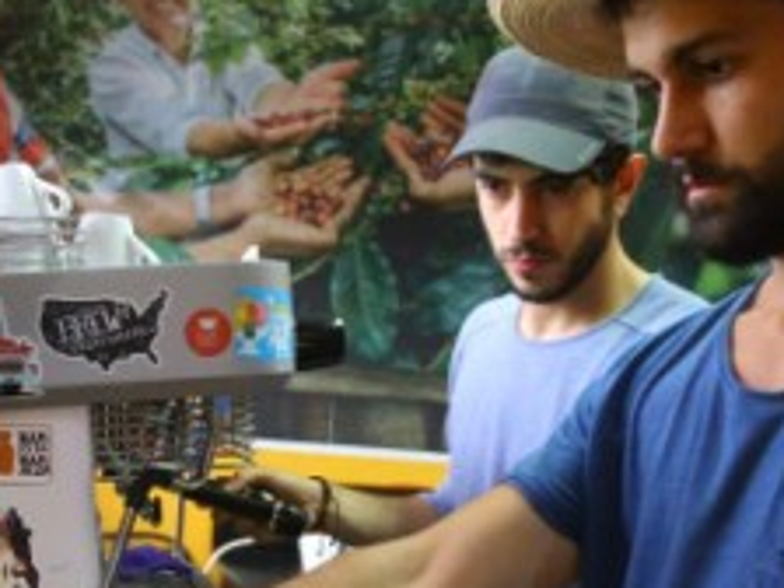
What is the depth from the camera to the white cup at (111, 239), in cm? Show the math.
Edges: (74, 254), (157, 254)
Physical size across the line of sight ≈ 7.7 cm
Apparent size = 157 − 74 = 83 px
Focal length ≈ 1490 px
Distance from the camera = focal length × physical size ÷ apparent size = 1490 × 7.7 ÷ 83 = 138.2 cm
